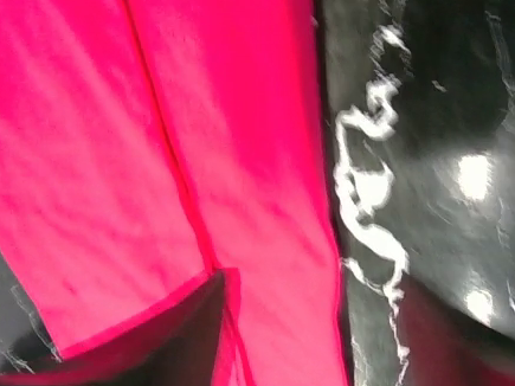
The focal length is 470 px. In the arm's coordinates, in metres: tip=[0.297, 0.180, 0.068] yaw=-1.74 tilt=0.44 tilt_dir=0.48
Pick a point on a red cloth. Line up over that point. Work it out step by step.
Red cloth: at (126, 90)
Spot straight below the gripper: (348, 198)
Offset right in the image ≈ -0.090 m
Offset up in the image ≈ 0.044 m
Image right, in the arm's axes = (cos(yaw), sin(yaw)) = (cos(-1.74), sin(-1.74)) = (-0.168, -0.986)
Image up, in the arm's axes = (-sin(yaw), cos(yaw)) = (0.986, -0.168)
Move = offset right × image right + offset up × image up = -0.090 × (-0.168, -0.986) + 0.044 × (0.986, -0.168) = (0.059, 0.081) m
Goal = tip + move = (0.297, 0.180) + (0.059, 0.081) = (0.356, 0.261) m
Distance to move = √(0.059² + 0.081²) = 0.100 m
Already lined up (within 0.02 m)? 0.100 ≥ 0.02, so no
